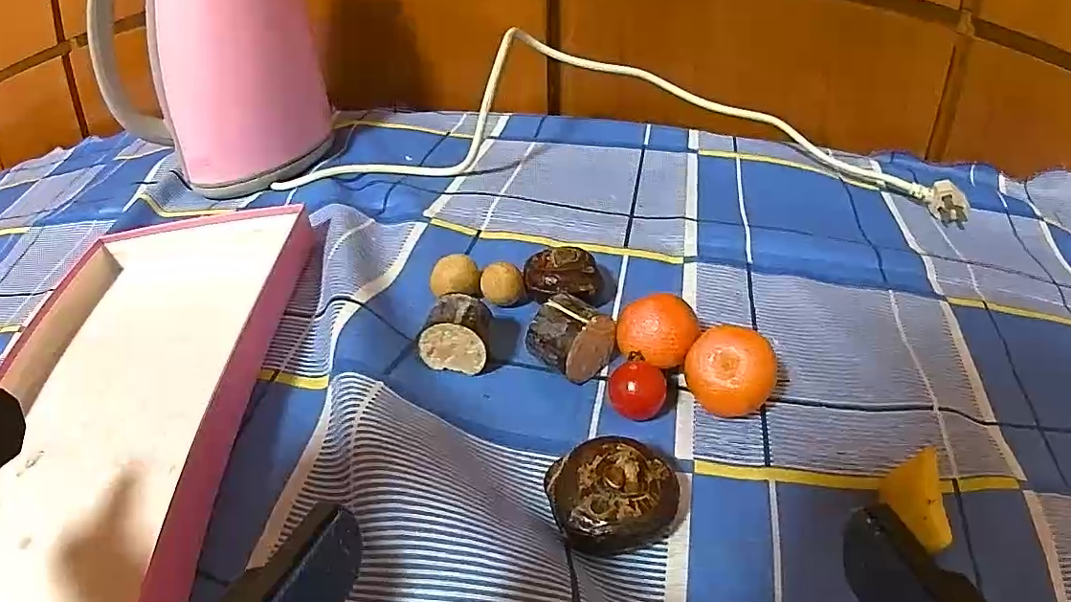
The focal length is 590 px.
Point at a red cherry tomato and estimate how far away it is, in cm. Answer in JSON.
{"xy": [637, 387], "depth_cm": 25.4}
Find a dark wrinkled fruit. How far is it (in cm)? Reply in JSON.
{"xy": [611, 490], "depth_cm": 20.5}
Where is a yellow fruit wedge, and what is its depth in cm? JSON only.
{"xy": [908, 490], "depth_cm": 21.0}
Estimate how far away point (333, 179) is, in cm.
41.6
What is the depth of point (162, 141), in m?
0.378
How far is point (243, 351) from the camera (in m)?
0.244
